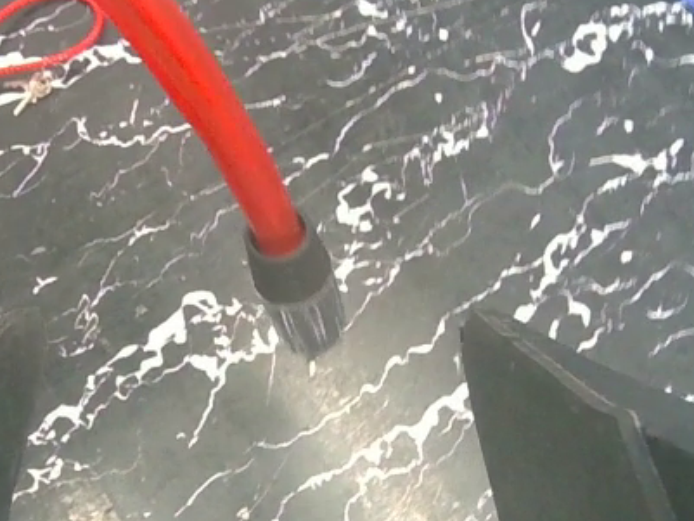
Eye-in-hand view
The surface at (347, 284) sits 18.4 inches from the camera.
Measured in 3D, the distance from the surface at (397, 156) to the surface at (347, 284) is 3.6 inches.
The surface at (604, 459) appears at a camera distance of 3.7 inches.
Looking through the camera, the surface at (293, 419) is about 17.4 inches away.
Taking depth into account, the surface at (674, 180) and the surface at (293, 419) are 11.4 inches apart.
